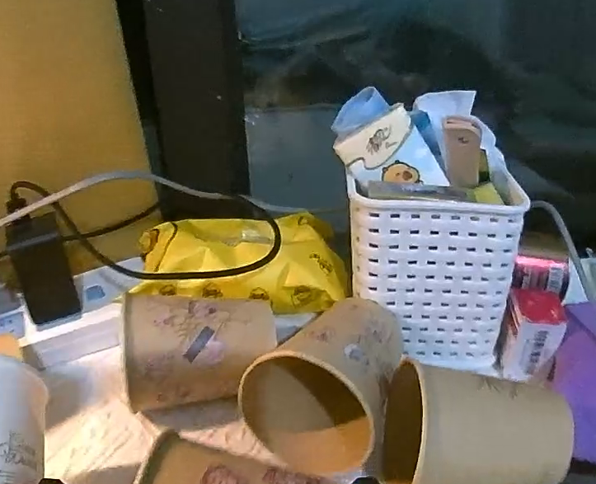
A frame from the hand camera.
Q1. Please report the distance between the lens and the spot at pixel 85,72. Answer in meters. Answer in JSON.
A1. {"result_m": 0.289}

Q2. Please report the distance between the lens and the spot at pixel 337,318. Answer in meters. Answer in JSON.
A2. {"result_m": 0.266}

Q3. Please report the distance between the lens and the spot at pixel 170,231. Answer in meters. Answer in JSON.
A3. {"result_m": 0.333}

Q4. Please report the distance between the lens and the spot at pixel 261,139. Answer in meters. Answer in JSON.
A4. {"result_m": 0.417}

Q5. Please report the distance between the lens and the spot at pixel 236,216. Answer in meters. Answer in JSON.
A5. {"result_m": 0.367}

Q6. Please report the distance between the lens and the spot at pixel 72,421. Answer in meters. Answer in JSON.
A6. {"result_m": 0.274}

